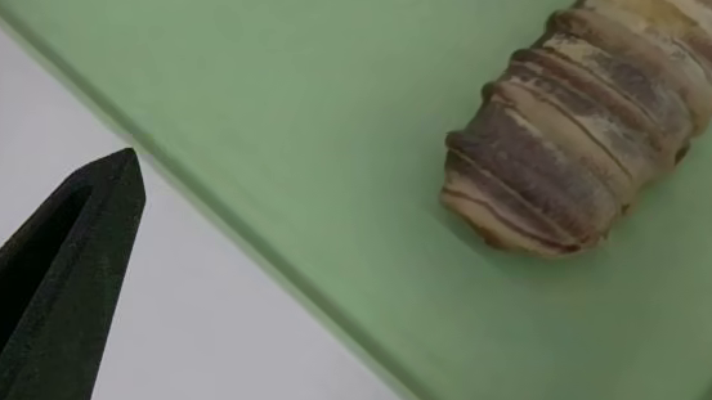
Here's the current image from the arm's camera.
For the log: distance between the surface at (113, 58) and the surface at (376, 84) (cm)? 12.4
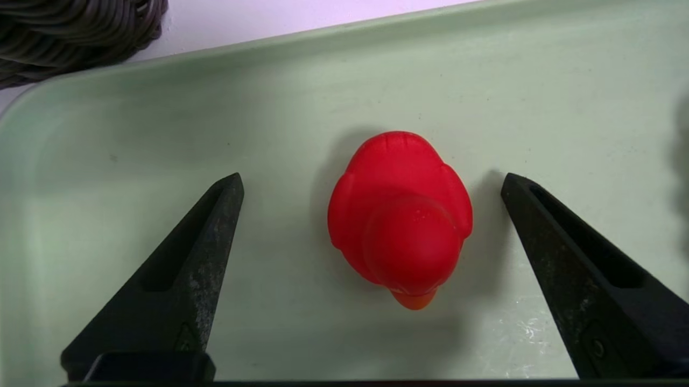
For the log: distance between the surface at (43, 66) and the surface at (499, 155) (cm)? 16.9
